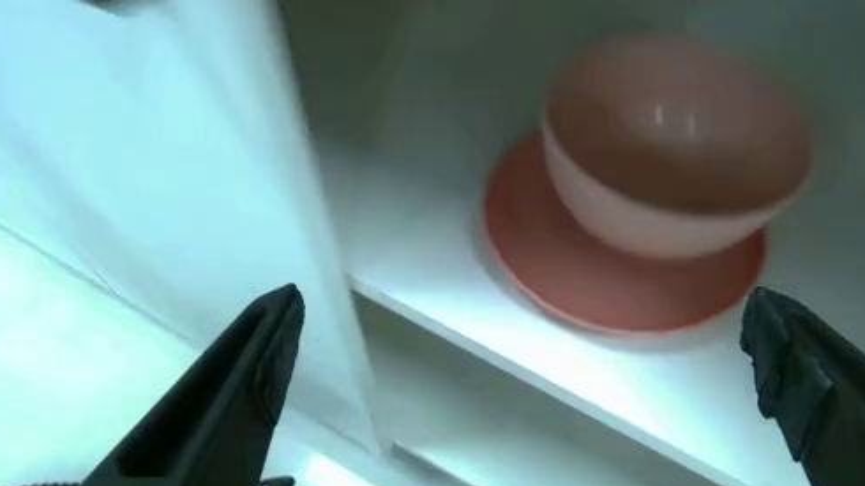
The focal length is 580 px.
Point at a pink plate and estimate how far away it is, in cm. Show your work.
Pixel: (624, 294)
Opposite edges: (487, 200), (731, 305)
Size in the image = √((731 − 487)² + (305 − 200)²) = 266 px
True size ≈ 13.8 cm
Depth = focal length × true size / size in the image = 580 × 13.8 / 266 = 30.1 cm
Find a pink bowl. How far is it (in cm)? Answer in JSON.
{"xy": [675, 133], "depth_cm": 31.8}
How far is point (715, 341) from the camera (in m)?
0.288
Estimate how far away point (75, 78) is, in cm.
24.5
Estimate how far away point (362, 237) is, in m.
0.320
